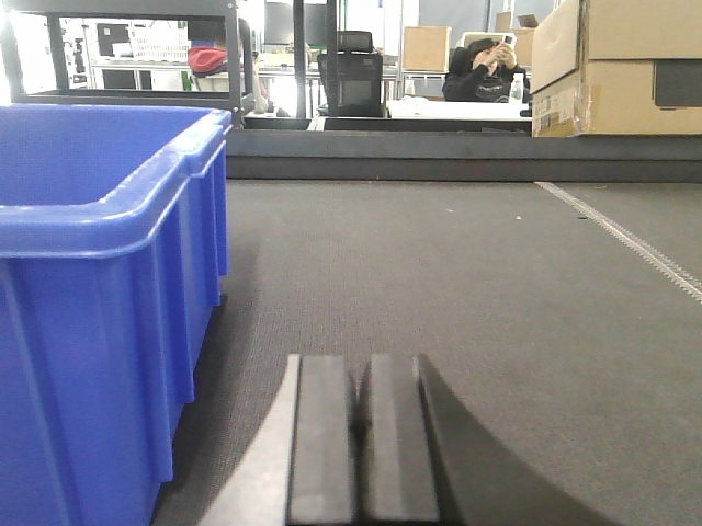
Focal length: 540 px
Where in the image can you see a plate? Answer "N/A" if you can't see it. N/A
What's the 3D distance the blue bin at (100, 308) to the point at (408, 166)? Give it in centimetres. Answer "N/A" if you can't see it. 78.2 centimetres.
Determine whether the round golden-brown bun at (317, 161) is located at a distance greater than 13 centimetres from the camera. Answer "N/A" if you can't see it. N/A
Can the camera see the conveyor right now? Yes.
